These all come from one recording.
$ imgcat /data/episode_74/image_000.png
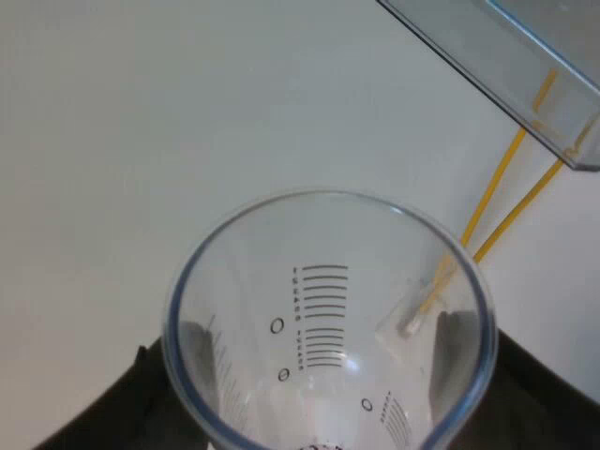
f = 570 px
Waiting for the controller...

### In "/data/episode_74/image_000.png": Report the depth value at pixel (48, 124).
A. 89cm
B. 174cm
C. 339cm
A

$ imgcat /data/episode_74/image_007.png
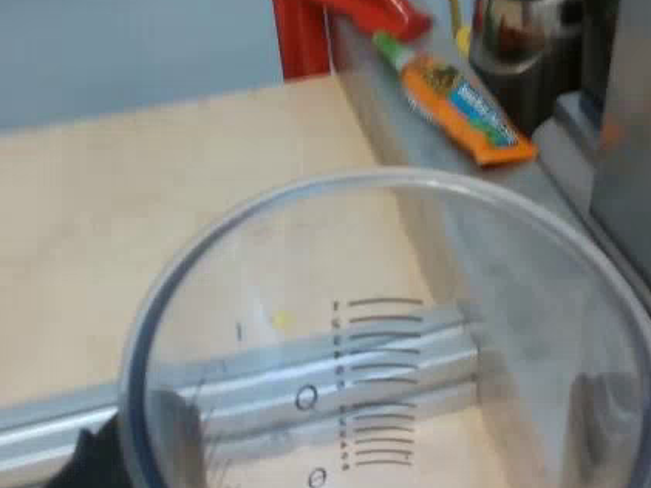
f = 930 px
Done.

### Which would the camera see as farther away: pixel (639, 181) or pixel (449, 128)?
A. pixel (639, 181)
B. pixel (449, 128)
B

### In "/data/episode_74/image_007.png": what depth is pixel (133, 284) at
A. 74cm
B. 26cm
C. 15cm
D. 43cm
D

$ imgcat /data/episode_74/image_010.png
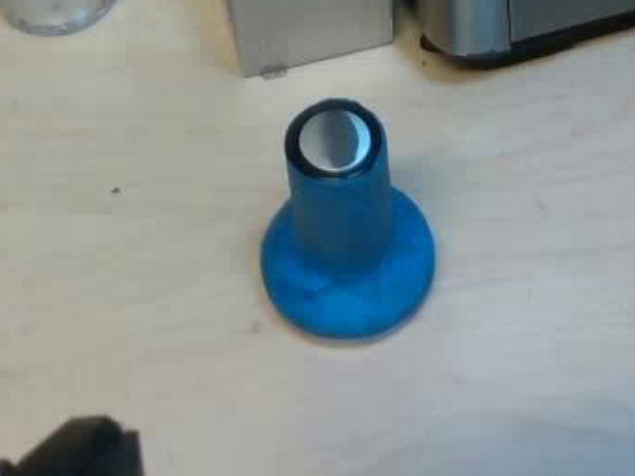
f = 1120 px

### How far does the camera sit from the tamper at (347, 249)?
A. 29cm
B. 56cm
A

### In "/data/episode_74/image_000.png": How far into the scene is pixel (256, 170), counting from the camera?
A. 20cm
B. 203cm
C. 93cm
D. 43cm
C

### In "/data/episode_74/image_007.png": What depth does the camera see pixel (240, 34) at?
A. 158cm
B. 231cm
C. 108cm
C

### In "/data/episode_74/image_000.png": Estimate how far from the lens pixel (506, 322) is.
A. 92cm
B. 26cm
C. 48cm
A

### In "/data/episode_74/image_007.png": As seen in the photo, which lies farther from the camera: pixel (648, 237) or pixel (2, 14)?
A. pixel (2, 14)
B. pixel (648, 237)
A

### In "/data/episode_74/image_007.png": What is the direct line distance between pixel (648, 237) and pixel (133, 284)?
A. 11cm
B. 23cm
B

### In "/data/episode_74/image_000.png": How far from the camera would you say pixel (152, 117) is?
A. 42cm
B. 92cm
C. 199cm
B

